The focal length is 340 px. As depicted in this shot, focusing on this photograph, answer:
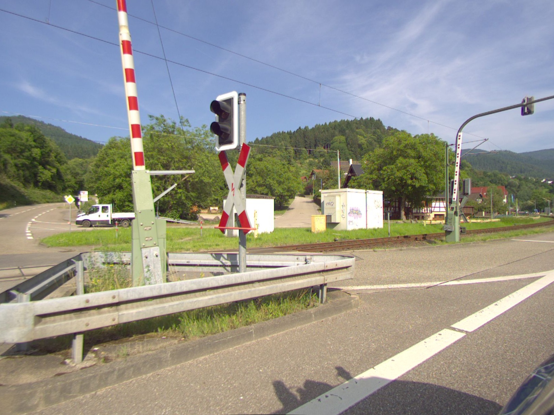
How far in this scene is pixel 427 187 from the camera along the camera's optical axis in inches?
1847

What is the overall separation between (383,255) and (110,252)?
320 inches

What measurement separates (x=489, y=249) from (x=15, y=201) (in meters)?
88.8

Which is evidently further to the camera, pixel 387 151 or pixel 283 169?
pixel 283 169

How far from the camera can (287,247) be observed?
14400mm

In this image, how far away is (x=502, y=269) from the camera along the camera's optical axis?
8634mm

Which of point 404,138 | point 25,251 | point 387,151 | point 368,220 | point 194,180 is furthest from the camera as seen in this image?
point 387,151

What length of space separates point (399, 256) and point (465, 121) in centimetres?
942

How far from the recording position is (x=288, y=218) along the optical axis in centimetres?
5371

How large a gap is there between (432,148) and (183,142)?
3080 cm

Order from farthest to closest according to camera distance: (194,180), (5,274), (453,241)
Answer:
(194,180) → (453,241) → (5,274)

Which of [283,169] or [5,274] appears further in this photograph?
[283,169]

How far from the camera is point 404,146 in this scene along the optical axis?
145 ft

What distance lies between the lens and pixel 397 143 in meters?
45.2

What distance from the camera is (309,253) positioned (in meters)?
11.4

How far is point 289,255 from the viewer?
10747 mm

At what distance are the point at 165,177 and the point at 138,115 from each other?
35333mm

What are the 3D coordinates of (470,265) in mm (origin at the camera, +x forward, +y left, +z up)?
(9206, -5078, -1473)

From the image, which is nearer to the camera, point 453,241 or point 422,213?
point 453,241

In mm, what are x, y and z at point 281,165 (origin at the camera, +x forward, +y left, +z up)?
(72715, -859, 8573)

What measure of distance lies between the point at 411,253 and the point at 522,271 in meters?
3.47

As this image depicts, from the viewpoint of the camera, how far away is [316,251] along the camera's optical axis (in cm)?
1268

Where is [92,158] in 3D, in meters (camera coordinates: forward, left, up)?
(58.73, 32.02, 8.29)
